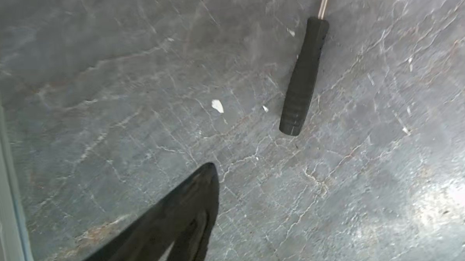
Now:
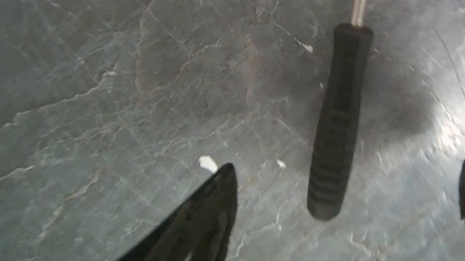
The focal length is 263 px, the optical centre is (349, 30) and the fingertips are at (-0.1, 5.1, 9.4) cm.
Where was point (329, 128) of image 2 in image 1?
[299, 72]
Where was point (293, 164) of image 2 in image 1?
[273, 109]
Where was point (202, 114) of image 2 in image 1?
[221, 70]
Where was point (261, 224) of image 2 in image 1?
[244, 155]
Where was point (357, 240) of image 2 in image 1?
[309, 172]
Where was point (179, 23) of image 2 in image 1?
[219, 12]
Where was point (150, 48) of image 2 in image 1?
[198, 26]
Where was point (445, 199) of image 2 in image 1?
[369, 142]
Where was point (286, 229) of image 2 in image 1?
[261, 160]
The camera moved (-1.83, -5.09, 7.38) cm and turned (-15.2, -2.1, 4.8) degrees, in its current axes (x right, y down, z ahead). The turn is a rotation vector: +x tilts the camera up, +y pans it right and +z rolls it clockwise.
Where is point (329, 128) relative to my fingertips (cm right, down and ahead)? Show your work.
Match in image 1: (299, 72)
Lens distortion: small
With the camera's turn undone = (299, 72) rotated by (15.2, 2.1, -4.8) degrees = (310, 5)
Disparity in y = 5 - 128 = -123 px
Pixels from centre = 5 - 30 = -25 px
Depth = (focal length * move down - pixels from centre * move ahead) / disparity = (263 * (-5.09) - (-25) * 7.38) / (-123) = (-1338.67 - (-184.5)) / (-123) = -1154.17 / (-123) = 9.4 cm
Right of the camera: about -0.7 cm
Down from the camera: about 3.3 cm
Offset = (right, down, depth) - fingertips = (-0.7, 3.3, 9.4) - (-0.1, 5.1, 9.4) = (-0.6, -1.8, 0.0) cm
Is that point where the fingertips would close? maybe
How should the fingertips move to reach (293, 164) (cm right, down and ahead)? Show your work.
Match in image 1: (273, 109)
Lens distortion: small
With the camera's turn undone = (273, 109) rotated by (15.2, 2.1, -4.8) degrees = (290, 42)
Disparity in y = 42 - 164 = -122 px
Pixels from centre = 42 - 30 = 12 px
Depth = (focal length * move down - pixels from centre * move ahead) / disparity = (263 * (-5.09) - 12 * 7.38) / (-122) = (-1338.67 - 88.56) / (-122) = -1427.23 / (-122) = 11.7 cm
Right of the camera: about -2.5 cm
Down from the camera: about 5.6 cm
Offset = (right, down, depth) - fingertips = (-2.5, 5.6, 11.7) - (-0.1, 5.1, 9.4) = (-2.4, 0.5, 2.3) cm
Is that point where the fingertips would close? no
